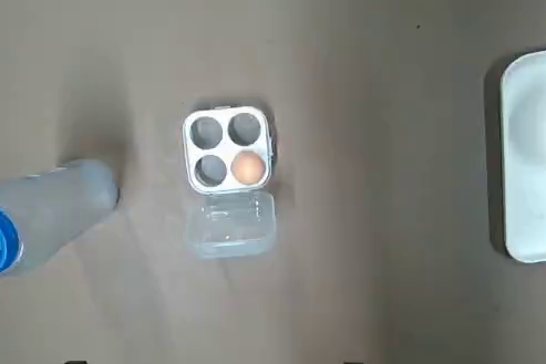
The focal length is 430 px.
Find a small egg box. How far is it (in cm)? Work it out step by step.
Pixel: (218, 134)
Edge pixels: (185, 154), (271, 144)
Span in the image = √((271 − 185)² + (154 − 144)²) = 87 px
Real span ≈ 10.7 cm
Depth = focal length × real span / span in the image = 430 × 10.7 / 87 = 52.9 cm
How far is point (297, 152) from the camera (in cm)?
55.2
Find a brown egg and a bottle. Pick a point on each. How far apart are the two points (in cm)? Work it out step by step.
Brown egg: at (247, 165), depth ≈ 50.9 cm
Bottle: at (11, 224), depth ≈ 35.8 cm
Difference in the image plane ≈ 21.2 cm
Depth difference = 50.9 − 35.8 = 15.1 cm
Total distance = √(difference in the image plane² + depth difference²) = √(21.2² + 15.1²) = 26.0 cm
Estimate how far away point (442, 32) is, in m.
0.51
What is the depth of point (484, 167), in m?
0.55
